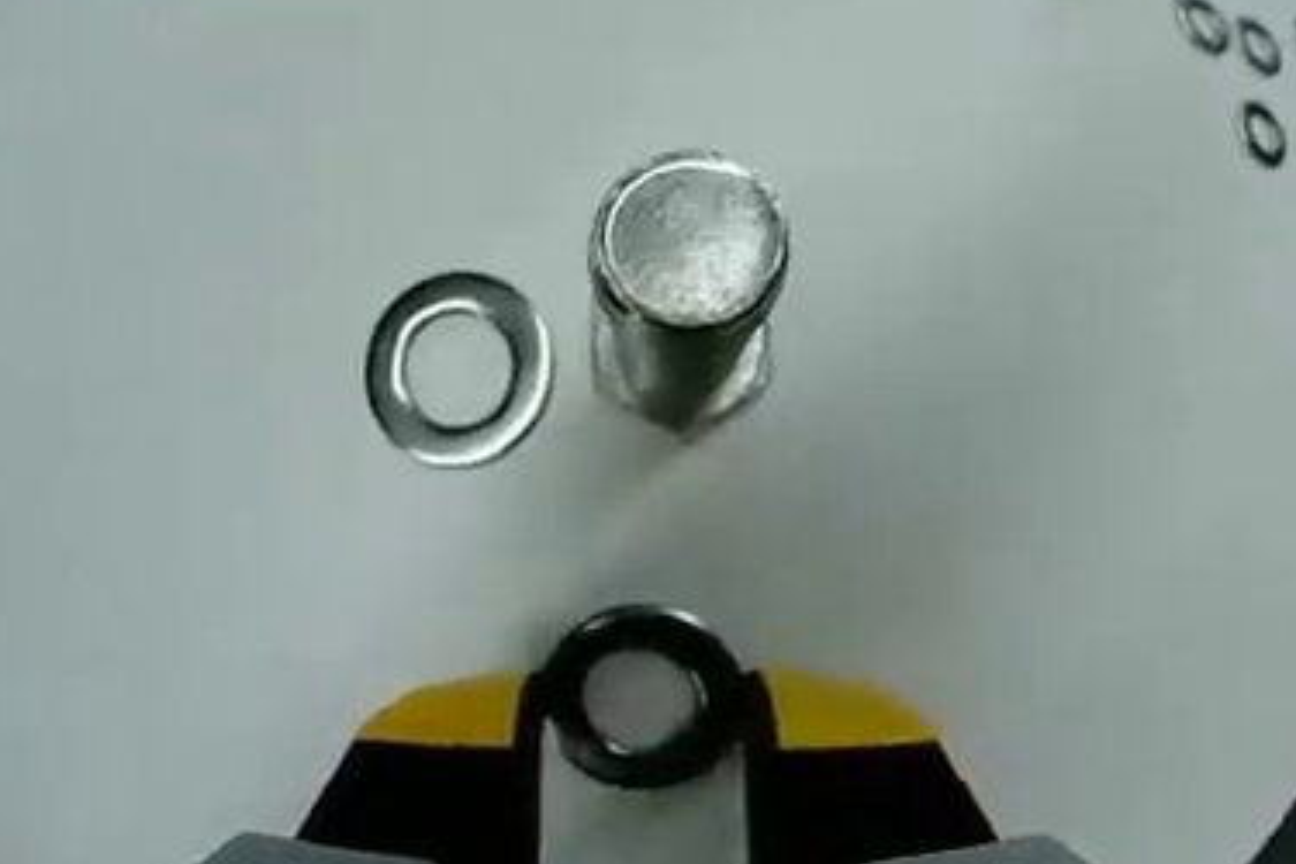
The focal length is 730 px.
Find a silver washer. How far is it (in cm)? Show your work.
Pixel: (492, 302)
Endpoints: (459, 274), (459, 468)
Size in the image = 468 − 274 = 194 px
True size ≈ 3.6 cm
Distance from the camera = focal length × true size / size in the image = 730 × 3.6 / 194 = 13.5 cm
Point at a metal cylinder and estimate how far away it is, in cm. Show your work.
Pixel: (692, 233)
Endpoints: (596, 292), (779, 292)
Size in the image = 779 − 596 = 183 px
True size ≈ 1.7 cm
Distance from the camera = focal length × true size / size in the image = 730 × 1.7 / 183 = 6.8 cm
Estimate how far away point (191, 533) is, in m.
0.13
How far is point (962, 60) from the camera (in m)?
0.14
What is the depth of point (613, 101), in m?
0.14
